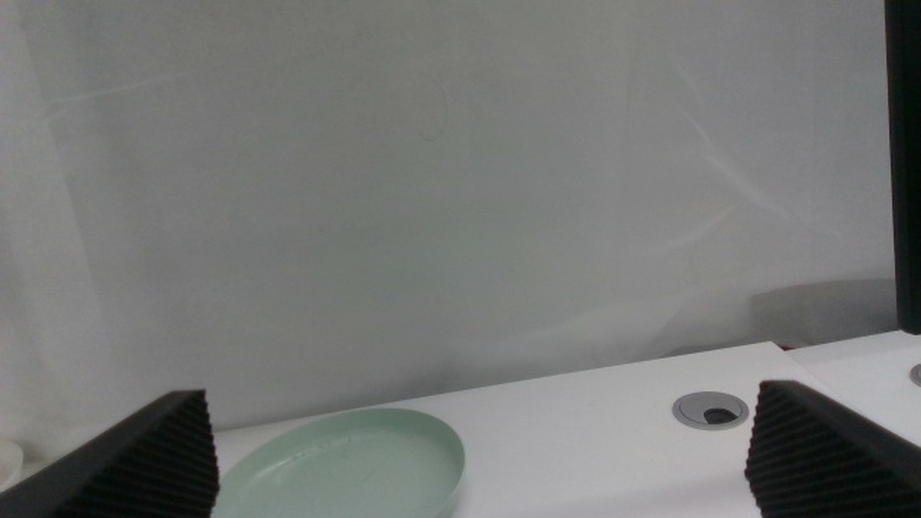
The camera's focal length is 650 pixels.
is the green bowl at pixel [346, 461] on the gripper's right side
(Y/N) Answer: N
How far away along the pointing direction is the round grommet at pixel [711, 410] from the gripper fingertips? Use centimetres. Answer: Approximately 34.2 cm.
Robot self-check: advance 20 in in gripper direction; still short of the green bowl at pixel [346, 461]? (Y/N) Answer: N
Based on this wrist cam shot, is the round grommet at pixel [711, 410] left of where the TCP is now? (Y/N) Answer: N
